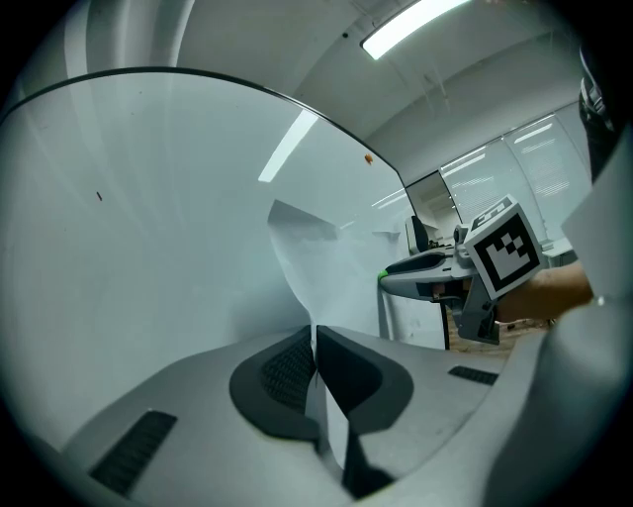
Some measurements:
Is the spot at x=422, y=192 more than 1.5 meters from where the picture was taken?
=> Yes.
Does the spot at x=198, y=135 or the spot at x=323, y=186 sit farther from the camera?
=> The spot at x=323, y=186.
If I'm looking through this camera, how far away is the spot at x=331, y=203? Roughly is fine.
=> Approximately 0.20 meters.
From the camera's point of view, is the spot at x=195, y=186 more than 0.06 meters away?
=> Yes.
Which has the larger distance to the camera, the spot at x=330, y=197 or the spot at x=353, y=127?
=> The spot at x=353, y=127.
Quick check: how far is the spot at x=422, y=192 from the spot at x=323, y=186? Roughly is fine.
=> Approximately 2.77 meters.
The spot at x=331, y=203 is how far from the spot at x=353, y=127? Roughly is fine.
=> Approximately 2.82 meters.
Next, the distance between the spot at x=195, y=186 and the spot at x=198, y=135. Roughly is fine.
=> Approximately 0.07 meters.
